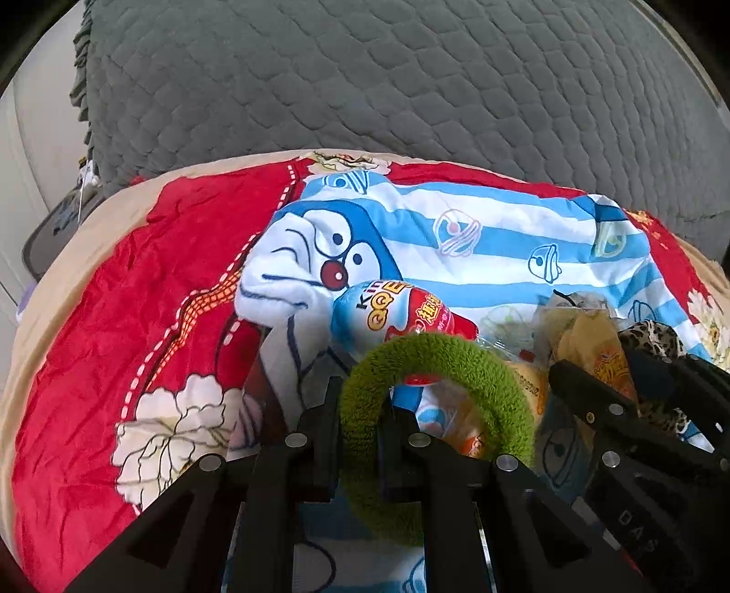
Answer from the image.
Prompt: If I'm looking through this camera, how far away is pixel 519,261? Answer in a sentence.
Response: It's about 18.9 cm away.

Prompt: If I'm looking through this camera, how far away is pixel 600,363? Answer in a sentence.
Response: It's about 9.8 cm away.

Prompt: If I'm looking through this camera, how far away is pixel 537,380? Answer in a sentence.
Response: It's about 11.0 cm away.

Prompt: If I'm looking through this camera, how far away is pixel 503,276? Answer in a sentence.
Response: It's about 18.9 cm away.

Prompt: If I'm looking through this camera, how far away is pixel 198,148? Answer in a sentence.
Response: It's about 33.3 cm away.

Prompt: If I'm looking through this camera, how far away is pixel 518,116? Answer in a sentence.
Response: It's about 29.8 cm away.

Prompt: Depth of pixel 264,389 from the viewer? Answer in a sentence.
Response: Its depth is about 9.3 cm.

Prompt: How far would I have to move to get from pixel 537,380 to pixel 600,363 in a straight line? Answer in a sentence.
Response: That's roughly 3.6 cm.

